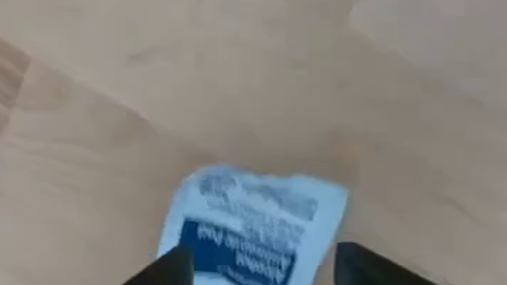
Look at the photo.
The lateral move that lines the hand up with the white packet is 0.3 cm to the left.
